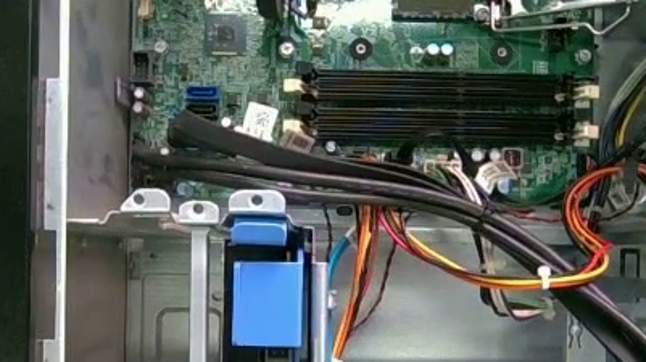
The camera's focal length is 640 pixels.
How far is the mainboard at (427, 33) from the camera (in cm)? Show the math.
Real size ≈ 24.3 cm
Endpoints: (132, 27), (593, 37)
Size in the image = √((593 − 132)² + (37 − 27)²) = 461 px
Distance from the camera = focal length × real size / size in the image = 640 × 24.3 / 461 = 33.7 cm
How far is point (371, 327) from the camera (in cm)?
35.3
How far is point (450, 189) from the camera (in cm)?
28.0
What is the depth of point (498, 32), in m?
0.336
